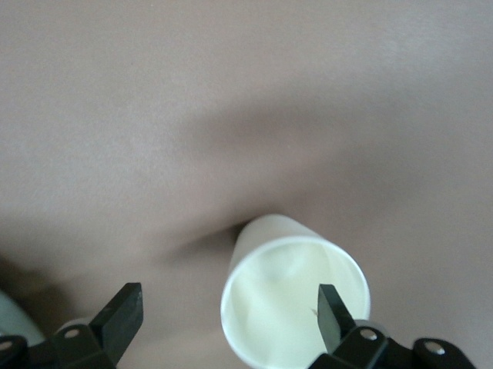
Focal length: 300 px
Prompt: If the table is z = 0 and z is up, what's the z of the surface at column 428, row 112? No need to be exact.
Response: 0 cm

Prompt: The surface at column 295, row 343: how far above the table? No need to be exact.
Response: 7 cm

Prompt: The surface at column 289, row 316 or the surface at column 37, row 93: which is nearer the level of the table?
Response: the surface at column 37, row 93

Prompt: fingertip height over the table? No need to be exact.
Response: 7 cm

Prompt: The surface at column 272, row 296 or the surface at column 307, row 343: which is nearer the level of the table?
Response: the surface at column 272, row 296

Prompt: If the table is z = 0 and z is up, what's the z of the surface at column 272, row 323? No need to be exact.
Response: 5 cm

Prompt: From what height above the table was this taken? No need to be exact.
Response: 22 cm

